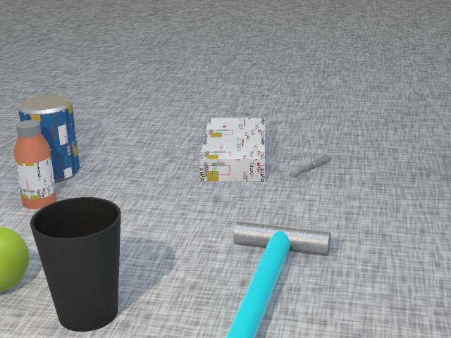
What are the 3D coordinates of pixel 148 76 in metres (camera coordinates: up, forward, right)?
(0.196, 1.457, -0.163)

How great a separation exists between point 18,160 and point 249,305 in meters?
0.394

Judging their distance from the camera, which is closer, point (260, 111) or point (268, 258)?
point (268, 258)

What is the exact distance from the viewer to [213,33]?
1.795m

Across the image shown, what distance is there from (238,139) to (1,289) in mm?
430

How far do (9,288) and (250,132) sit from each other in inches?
17.85

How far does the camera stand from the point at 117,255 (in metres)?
0.664

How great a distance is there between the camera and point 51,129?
3.126 feet

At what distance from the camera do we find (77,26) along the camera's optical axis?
75.12 inches

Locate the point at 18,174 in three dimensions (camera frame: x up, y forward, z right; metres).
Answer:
(-0.007, 0.902, -0.270)

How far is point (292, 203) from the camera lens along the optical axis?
0.913 metres

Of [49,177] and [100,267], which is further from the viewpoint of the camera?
[49,177]

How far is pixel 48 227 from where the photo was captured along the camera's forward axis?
681mm

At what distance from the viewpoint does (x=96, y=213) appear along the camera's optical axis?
69.5 cm

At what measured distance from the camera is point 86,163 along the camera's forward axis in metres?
1.049

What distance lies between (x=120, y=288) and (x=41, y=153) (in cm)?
24.3

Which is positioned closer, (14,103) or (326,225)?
(326,225)
